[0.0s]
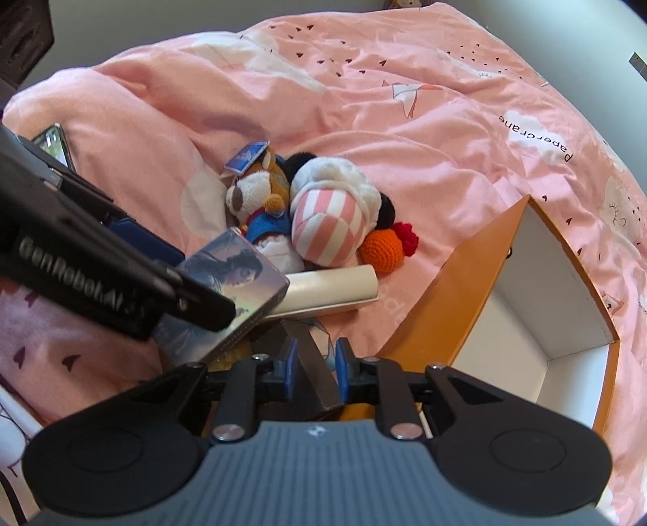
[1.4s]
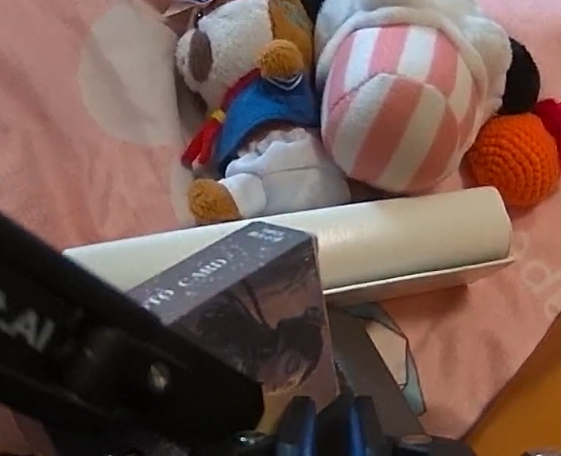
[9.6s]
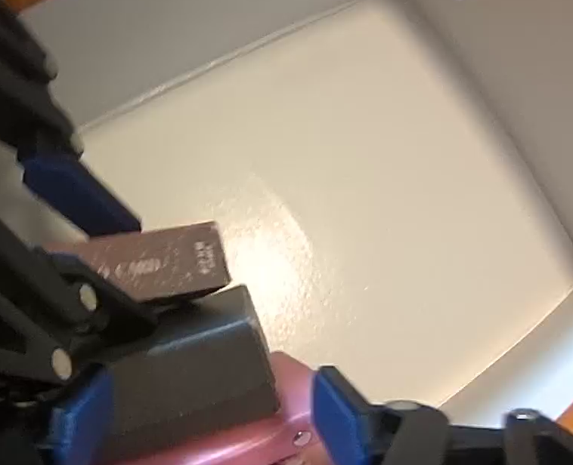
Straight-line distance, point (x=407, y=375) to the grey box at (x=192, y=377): 0.18 metres.
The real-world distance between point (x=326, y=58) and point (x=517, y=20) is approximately 0.12 metres.
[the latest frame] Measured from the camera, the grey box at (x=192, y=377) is 0.13 metres away.
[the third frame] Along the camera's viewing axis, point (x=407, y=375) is 0.29 metres out.
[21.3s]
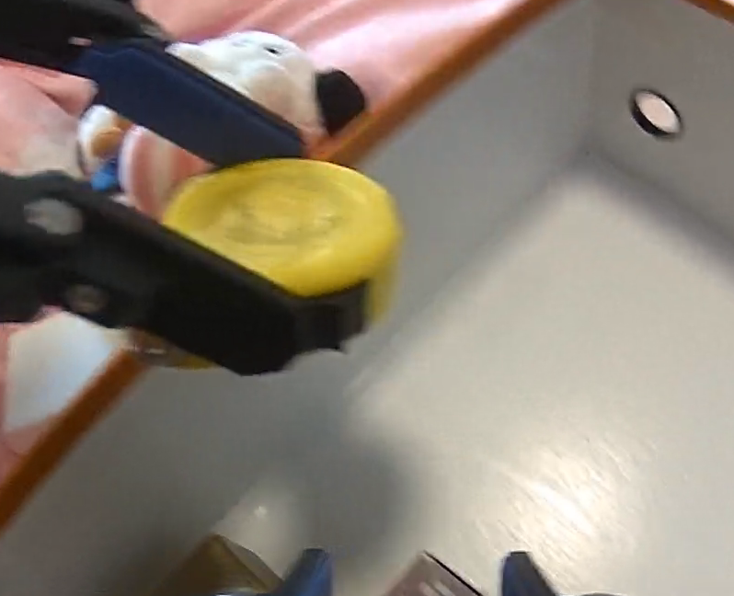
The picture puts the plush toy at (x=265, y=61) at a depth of 0.28 metres.
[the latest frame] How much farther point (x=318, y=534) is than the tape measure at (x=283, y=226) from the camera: 0.11 metres.
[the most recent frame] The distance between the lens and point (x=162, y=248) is 0.10 metres.
